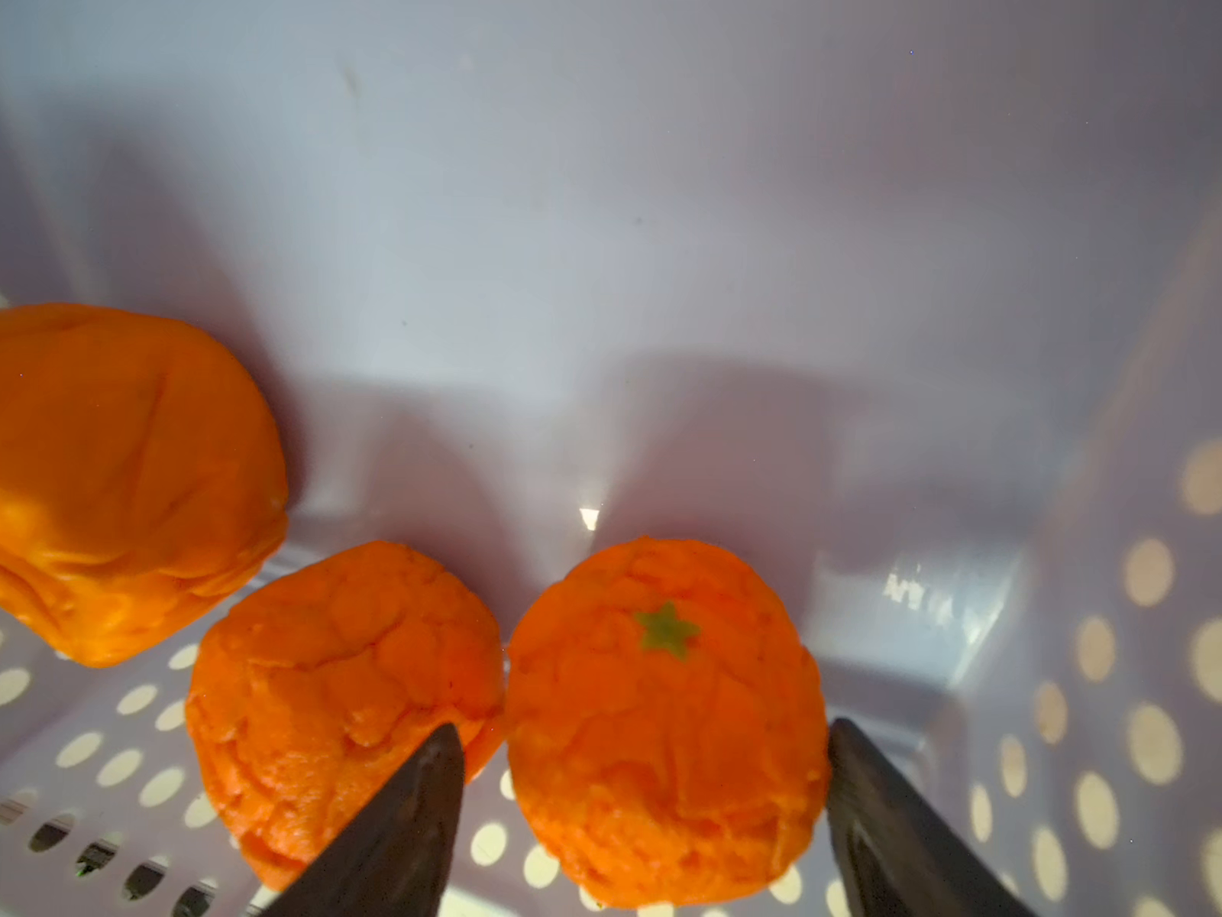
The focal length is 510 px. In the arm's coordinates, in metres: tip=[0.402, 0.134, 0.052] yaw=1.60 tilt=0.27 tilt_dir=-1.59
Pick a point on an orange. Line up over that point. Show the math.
Orange: at (666, 711)
Spot straight below the gripper: (652, 750)
Offset right in the image ≈ 0.005 m
Offset up in the image ≈ 0.023 m
Image right, in the arm's axes = (cos(yaw), sin(yaw)) = (cos(1.60), sin(1.60)) = (-0.029, 1.000)
Image up, in the arm's axes = (-sin(yaw), cos(yaw)) = (-1.000, -0.029)
Move = offset right × image right + offset up × image up = 0.005 × (-0.029, 1.000) + 0.023 × (-1.000, -0.029) = (-0.023, 0.004) m
New position = tip + move = (0.402, 0.134) + (-0.023, 0.004) = (0.379, 0.138) m
Distance to move = √((-0.023)² + 0.004²) = 0.023 m
Lined up already (within 0.02 m)? 0.023 ≥ 0.02, so no
